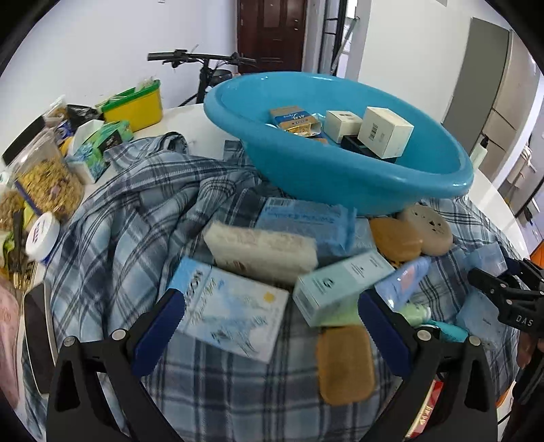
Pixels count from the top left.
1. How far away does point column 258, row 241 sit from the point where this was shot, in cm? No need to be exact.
The depth is 13 cm.
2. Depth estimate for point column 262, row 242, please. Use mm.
That's 133 mm.
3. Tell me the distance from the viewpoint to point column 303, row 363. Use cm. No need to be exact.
About 13 cm.
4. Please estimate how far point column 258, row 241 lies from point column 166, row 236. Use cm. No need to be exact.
Best guess: 9 cm.
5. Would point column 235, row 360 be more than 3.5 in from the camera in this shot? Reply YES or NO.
YES
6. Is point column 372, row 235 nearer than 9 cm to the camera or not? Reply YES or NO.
NO
